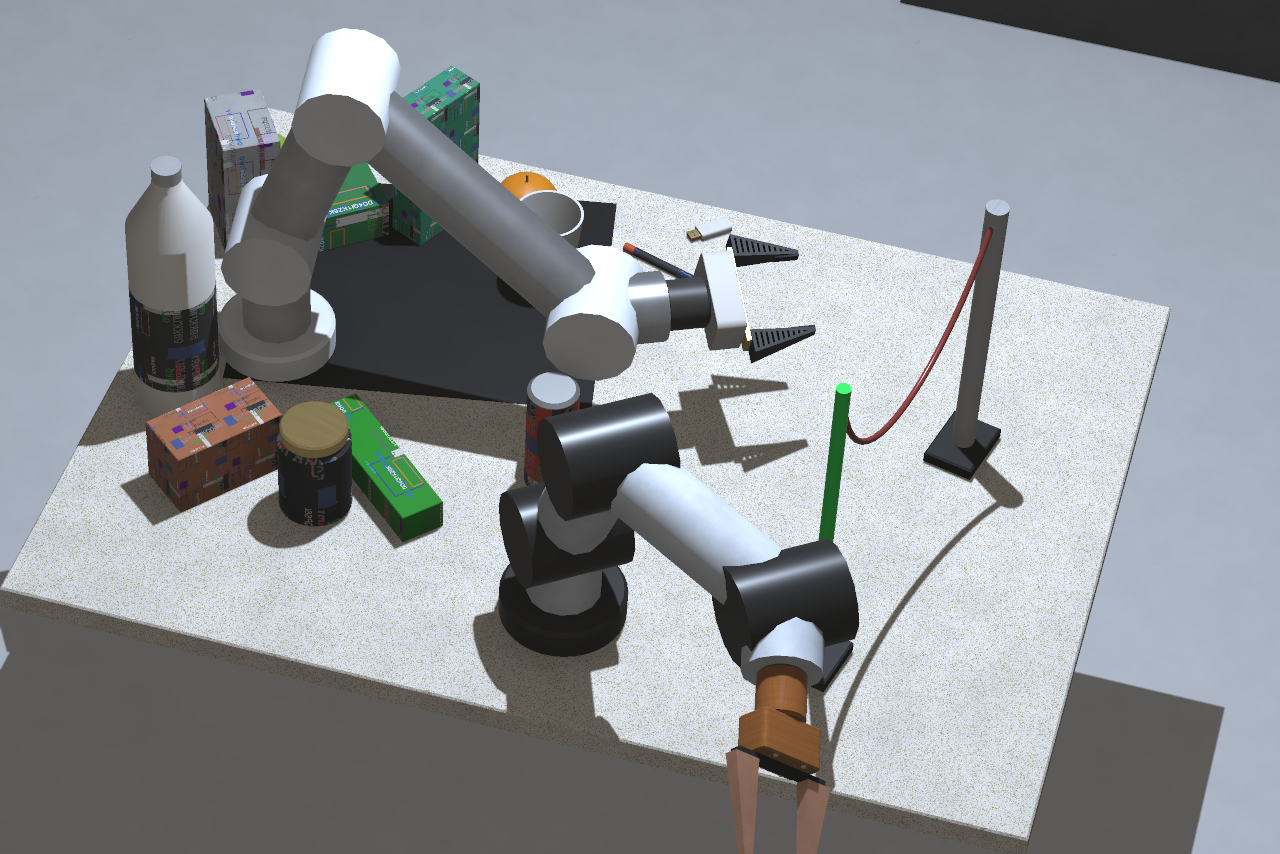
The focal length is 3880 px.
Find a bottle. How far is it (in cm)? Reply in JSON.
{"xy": [172, 293], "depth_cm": 388.4}
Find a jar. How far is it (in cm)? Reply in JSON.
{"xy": [314, 464], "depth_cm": 384.3}
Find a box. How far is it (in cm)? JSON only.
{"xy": [213, 444], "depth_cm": 388.2}
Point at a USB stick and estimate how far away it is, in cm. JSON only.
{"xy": [710, 229], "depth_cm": 424.0}
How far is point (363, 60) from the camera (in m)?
3.82
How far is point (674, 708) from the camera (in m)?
3.77
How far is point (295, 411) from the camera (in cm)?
386.6
